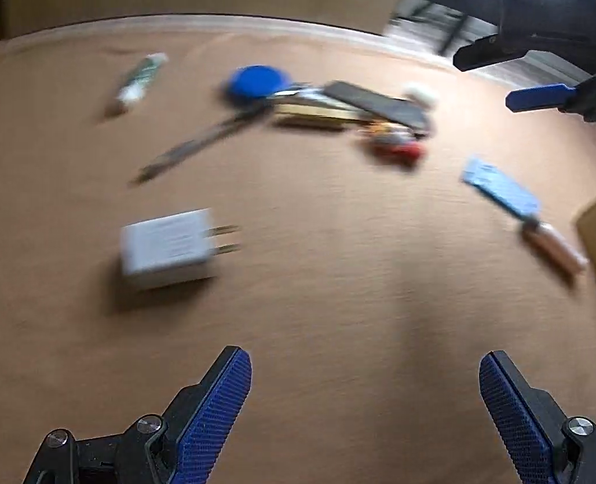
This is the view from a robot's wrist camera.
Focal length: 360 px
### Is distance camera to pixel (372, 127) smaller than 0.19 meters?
No

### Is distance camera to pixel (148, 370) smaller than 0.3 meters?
Yes

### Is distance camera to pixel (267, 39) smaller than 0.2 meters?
No

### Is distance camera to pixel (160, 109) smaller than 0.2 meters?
No

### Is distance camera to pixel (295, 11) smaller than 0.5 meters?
Yes

